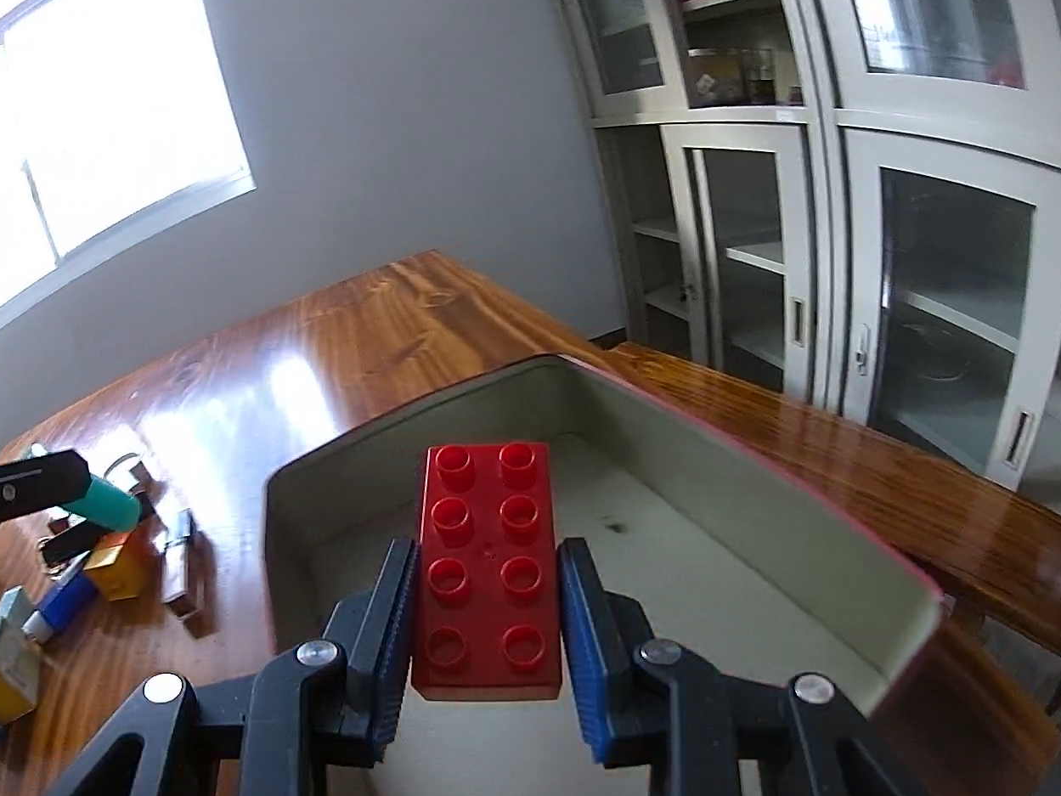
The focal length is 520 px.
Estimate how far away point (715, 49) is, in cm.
100.6
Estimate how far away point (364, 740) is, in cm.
6.5
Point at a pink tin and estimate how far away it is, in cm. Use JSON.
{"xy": [794, 487], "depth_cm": 16.3}
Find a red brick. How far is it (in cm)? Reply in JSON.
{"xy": [488, 563], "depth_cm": 11.0}
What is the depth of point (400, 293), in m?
0.699
